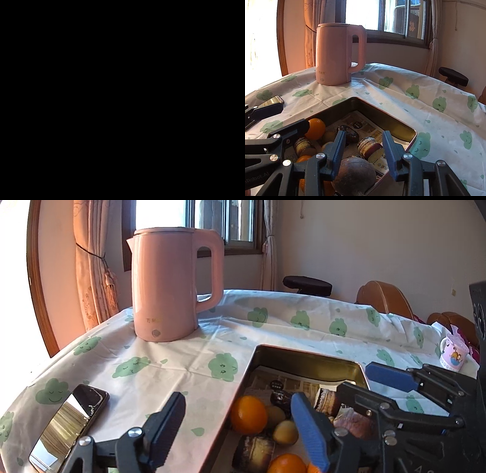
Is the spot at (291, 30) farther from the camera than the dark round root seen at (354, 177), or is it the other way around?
the spot at (291, 30)
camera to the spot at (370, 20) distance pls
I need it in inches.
approximately 46.7 inches
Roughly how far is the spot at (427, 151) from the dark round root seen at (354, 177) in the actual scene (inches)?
approximately 6.2 inches
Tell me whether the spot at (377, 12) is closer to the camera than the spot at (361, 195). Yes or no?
no
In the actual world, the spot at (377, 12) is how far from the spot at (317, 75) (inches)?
approximately 51.4 inches
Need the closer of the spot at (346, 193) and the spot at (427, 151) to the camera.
the spot at (346, 193)
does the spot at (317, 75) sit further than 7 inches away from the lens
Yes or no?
yes
